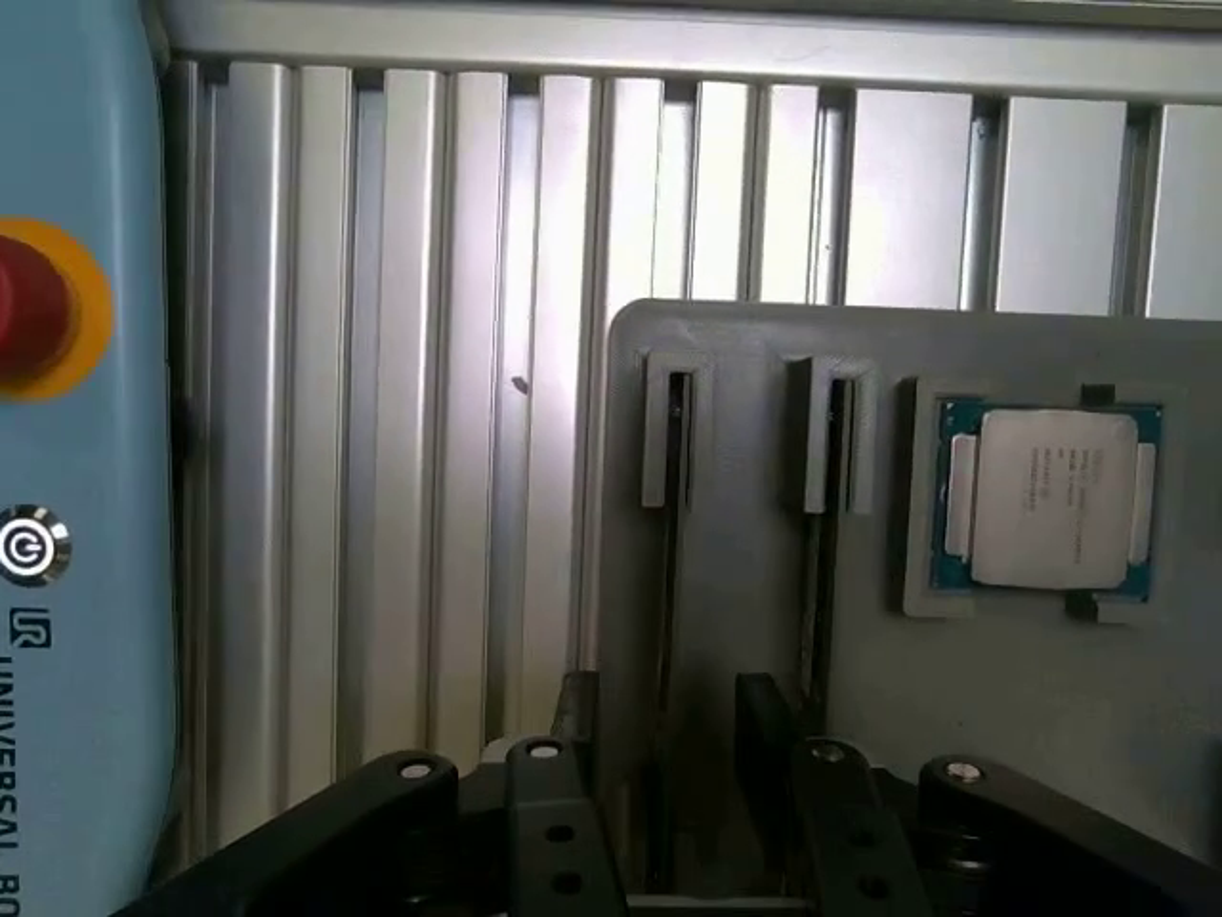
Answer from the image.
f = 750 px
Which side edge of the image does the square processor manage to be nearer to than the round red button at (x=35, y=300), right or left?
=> Right.
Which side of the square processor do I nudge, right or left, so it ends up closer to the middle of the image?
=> Right.
